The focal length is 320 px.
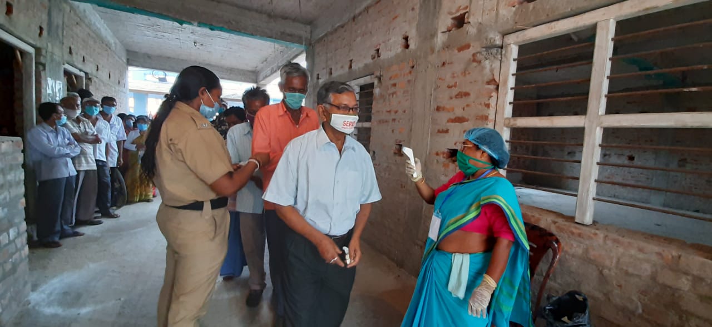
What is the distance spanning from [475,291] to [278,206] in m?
1.01

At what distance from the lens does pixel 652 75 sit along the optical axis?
5.09 meters

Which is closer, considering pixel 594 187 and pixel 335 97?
pixel 335 97

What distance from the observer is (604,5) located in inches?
72.6

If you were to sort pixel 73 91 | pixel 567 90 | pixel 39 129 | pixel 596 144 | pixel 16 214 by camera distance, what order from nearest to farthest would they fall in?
pixel 596 144
pixel 16 214
pixel 39 129
pixel 73 91
pixel 567 90

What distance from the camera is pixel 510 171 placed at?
239 cm

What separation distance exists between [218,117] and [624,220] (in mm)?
4333

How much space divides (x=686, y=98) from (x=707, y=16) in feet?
8.06

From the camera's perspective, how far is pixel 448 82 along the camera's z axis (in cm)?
290

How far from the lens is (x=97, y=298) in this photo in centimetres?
258

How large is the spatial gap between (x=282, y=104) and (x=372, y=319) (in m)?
1.80

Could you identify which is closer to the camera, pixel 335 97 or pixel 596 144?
pixel 335 97

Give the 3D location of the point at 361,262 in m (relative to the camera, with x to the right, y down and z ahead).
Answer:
(0.06, 1.14, 3.64)

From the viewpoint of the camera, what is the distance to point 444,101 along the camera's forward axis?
9.65 ft

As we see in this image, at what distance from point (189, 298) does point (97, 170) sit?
4.21m

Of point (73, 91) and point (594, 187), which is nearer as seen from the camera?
point (594, 187)

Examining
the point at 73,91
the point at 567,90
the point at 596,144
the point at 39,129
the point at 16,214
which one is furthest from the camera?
the point at 567,90

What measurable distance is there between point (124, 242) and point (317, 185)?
356 cm

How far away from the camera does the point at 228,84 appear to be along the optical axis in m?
17.9

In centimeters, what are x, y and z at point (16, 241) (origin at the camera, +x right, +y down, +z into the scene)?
(-243, 56, 226)

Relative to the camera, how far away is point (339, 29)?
500 centimetres

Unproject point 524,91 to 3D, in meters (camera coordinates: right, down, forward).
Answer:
(3.83, -1.65, 7.17)

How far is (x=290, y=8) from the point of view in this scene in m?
5.01
